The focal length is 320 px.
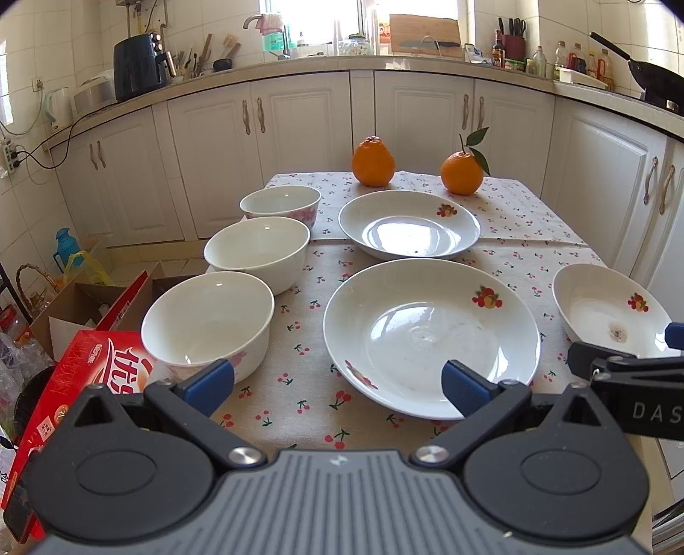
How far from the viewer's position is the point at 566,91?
0.766 metres

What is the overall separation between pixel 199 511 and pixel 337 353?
189mm

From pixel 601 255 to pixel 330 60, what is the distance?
1.131 meters

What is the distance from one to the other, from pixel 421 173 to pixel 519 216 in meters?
0.772

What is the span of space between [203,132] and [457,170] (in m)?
1.039

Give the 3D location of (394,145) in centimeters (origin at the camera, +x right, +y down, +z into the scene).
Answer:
(21.1, -53.8, 111.7)

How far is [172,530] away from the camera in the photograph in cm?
3.6

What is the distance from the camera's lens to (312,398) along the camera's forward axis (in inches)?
8.95

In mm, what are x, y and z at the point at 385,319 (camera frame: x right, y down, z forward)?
(42, 29, 284)

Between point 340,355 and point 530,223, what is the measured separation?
42.0 centimetres

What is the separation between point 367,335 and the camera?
10.50 inches

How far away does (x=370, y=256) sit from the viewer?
0.382 meters

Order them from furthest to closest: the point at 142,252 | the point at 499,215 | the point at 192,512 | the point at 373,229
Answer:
the point at 142,252, the point at 499,215, the point at 373,229, the point at 192,512

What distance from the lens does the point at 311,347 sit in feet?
0.892

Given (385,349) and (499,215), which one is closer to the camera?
(385,349)

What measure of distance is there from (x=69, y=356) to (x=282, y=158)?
1.015m

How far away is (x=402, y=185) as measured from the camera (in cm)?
58.0

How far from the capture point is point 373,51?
4.006 feet

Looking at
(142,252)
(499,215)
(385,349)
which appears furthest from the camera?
(142,252)

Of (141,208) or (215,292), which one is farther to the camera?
(141,208)

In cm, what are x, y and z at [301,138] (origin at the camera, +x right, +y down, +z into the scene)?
(-14.5, -56.8, 111.5)

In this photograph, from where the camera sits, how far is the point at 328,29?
1.202 metres

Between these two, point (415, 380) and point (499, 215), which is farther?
point (499, 215)
